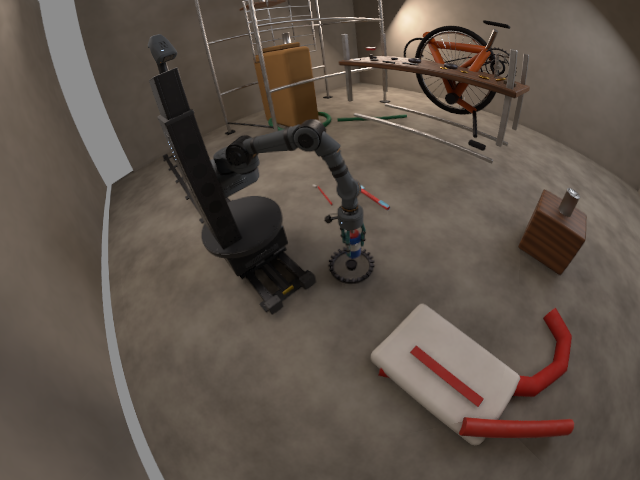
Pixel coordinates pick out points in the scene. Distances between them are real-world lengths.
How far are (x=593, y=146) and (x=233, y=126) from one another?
5098 mm

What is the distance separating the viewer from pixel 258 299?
119.7cm

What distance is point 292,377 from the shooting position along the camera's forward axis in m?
0.910

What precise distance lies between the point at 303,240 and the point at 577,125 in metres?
3.840

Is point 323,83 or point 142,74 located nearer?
point 142,74

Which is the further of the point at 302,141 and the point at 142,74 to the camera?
the point at 142,74

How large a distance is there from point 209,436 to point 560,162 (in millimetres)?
3719

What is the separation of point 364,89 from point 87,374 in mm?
5061

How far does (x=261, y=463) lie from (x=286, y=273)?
0.903 metres

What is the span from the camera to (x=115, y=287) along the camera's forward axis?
1.343 meters

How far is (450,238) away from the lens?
1323 millimetres

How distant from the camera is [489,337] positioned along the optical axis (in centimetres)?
88.9

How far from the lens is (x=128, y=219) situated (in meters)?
1.926

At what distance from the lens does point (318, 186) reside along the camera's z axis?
5.910 ft

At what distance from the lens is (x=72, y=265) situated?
1061 mm

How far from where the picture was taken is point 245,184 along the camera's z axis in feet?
3.427

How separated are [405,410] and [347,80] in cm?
254.0

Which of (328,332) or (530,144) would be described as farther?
(530,144)

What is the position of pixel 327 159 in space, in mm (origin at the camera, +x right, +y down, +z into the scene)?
(24, -258, 790)

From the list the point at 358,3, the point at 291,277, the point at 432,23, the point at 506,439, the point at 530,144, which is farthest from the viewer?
the point at 358,3

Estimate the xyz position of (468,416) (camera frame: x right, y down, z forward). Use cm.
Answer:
(52.0, 61.8, 63.6)

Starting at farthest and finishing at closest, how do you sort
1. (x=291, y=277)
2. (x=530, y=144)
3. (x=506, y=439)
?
(x=530, y=144), (x=291, y=277), (x=506, y=439)

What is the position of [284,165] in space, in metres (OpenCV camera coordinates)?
(-0.307, -0.645, 2.129)
